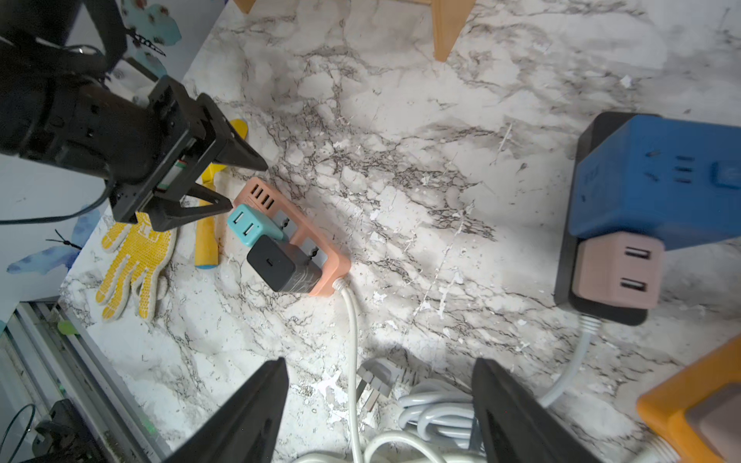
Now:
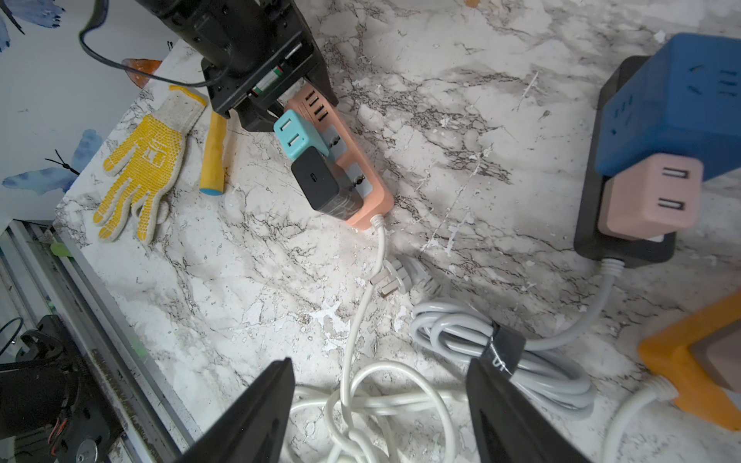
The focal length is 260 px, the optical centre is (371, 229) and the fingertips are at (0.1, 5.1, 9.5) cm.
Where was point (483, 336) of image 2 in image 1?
[467, 420]
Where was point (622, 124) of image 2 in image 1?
[590, 194]
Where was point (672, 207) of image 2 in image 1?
[634, 287]
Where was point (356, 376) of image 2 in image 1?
[366, 450]
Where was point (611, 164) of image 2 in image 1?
[582, 231]
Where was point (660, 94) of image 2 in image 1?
[619, 179]
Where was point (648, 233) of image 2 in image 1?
[618, 304]
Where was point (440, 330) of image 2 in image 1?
[427, 422]
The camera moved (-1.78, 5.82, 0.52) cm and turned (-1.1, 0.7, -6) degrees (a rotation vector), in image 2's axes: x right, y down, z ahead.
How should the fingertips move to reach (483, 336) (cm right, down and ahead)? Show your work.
Same point in image 1: (467, 420)
Lens distortion: small
With the camera's turn undone = (467, 420) rotated by (1.1, -0.7, 6) degrees = (442, 420)
Shift in y = 420 - 336 = 84 px
Pixels from centre = 420 - 229 = 191 px
Depth = (focal length × move down - pixels from centre × move ahead) / shift = (260 × 5.82 - 191 × 0.52) / 84 = (1513.2 - 99.32) / 84 = 1413.88 / 84 = 16.8 cm
Right of the camera ≈ 7.2 cm
Down from the camera ≈ 6.5 cm
From the fingertips = (right, down, depth) - fingertips = (7.2, 6.5, 16.8) - (0.1, 5.1, 9.5) = (7.1, 1.4, 7.3) cm
Is that point where the fingertips would close? no
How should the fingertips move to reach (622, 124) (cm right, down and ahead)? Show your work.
Same point in image 1: (590, 194)
Lens distortion: small
With the camera's turn undone = (590, 194) rotated by (1.1, -0.7, 6) degrees = (588, 212)
Shift in y = 212 - 124 = 88 px
Pixels from centre = 212 - 229 = -17 px
Depth = (focal length × move down - pixels from centre × move ahead) / shift = (260 × 5.82 - (-17) × 0.52) / 88 = (1513.2 - (-8.84)) / 88 = 1522.04 / 88 = 17.3 cm
Right of the camera ≈ 16.8 cm
Down from the camera ≈ -6.5 cm
From the fingertips = (right, down, depth) - fingertips = (16.8, -6.5, 17.3) - (0.1, 5.1, 9.5) = (16.7, -11.6, 7.8) cm
Is that point where the fingertips would close? no
